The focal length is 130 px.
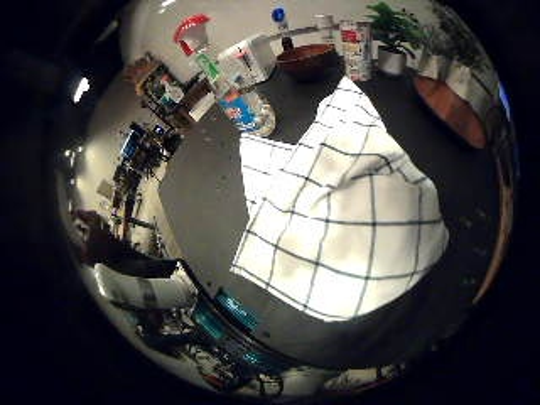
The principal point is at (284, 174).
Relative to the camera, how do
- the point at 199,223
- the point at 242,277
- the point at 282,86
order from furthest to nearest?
the point at 282,86 > the point at 199,223 > the point at 242,277

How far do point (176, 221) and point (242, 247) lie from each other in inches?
9.99

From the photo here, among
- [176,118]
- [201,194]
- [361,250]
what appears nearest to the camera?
[361,250]

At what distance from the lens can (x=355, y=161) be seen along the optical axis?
14.5 centimetres

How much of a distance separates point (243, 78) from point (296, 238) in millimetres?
258

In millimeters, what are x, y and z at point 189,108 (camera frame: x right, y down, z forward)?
(-910, -581, 907)

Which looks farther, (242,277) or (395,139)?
(395,139)

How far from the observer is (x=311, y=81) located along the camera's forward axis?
338 millimetres

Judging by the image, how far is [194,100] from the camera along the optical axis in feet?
3.000

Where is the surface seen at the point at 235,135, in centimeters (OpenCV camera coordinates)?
(-14.3, -9.7, 32.5)

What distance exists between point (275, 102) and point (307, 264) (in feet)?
1.260

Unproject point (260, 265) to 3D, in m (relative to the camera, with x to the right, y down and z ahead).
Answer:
(-0.036, 0.128, 0.143)

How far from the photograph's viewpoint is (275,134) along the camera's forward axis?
0.274 m

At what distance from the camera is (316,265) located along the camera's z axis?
0.382ft

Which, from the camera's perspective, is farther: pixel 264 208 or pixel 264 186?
pixel 264 186

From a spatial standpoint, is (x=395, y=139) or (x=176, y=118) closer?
(x=395, y=139)

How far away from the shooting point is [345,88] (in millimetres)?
232

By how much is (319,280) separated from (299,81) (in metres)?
0.484

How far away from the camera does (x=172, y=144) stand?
7.051ft

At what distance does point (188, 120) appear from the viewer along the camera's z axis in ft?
3.213

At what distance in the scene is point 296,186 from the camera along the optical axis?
0.566 ft

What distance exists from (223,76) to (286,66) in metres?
0.206

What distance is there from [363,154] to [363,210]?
6.8 centimetres
